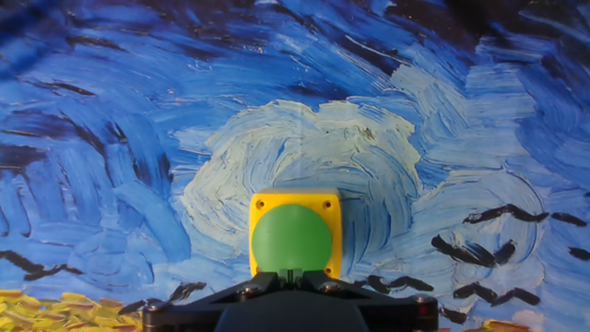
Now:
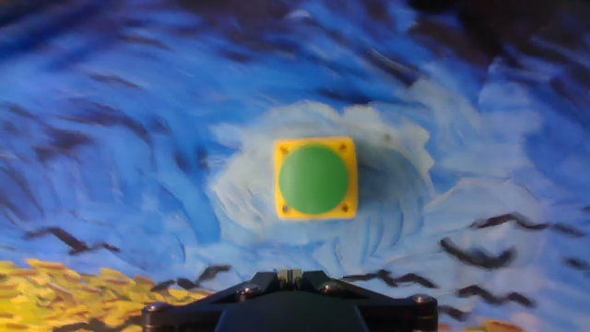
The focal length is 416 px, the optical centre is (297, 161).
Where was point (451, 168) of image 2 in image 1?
[439, 161]
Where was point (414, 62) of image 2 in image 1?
[393, 47]
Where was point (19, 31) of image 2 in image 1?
out of view
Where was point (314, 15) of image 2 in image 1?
[282, 1]
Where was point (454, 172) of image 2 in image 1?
[443, 166]
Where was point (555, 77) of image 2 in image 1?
[547, 54]
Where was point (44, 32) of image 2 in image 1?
out of view
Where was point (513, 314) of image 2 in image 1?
[516, 313]
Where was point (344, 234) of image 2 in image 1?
hidden
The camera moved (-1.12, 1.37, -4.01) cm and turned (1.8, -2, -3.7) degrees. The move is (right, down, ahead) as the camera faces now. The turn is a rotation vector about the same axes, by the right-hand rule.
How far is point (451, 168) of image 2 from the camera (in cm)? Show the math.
Match in image 1: (439, 161)
Lens distortion: small
With the camera's turn undone = (439, 161) rotated by (-1.8, 2, 3.7) degrees = (455, 184)
Shift in y = 184 - 168 = 16 px
Pixels from centre = 184 - 161 = 23 px
Depth = (focal length * move down - pixels from centre * move ahead) / shift = (416 * 1.37 - 23 * (-4.01)) / 16 = (569.92 - (-92.23)) / 16 = 662.15 / 16 = 41.4 cm
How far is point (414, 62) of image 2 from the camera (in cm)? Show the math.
Match in image 1: (393, 47)
Lens distortion: small
With the camera's turn undone = (393, 47) rotated by (-1.8, 2, 3.7) degrees = (414, 67)
Shift in y = 67 - 62 = 5 px, too small to triangulate
Estimated depth ~ 41.2 cm
